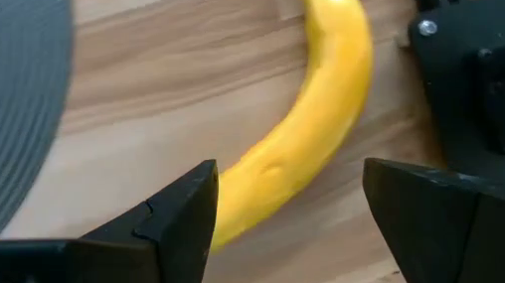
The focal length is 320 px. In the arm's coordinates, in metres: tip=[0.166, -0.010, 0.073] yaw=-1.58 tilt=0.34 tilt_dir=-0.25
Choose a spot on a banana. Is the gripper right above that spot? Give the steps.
Banana: at (274, 170)
Going straight down, the gripper lands at: (274, 150)
Gap right in the image ~ 0.000 m
Gap up in the image ~ -0.010 m
Image right, in the arm's axes = (cos(yaw), sin(yaw)) = (cos(-1.58), sin(-1.58)) = (-0.009, -1.000)
Image up, in the arm's axes = (-sin(yaw), cos(yaw)) = (1.000, -0.009)
Move = gap right * image right + gap up * image up = 0.000 * (-0.009, -1.000) + (-0.010) * (1.000, -0.009) = (-0.010, 0.000) m
Target = tip + move = (0.166, -0.010) + (-0.010, 0.000) = (0.156, -0.010) m
Length of the move = sqrt((-0.010)**2 + 0.000**2) = 0.010 m
Lined up (within 0.02 m)? 0.010 < 0.02, so yes
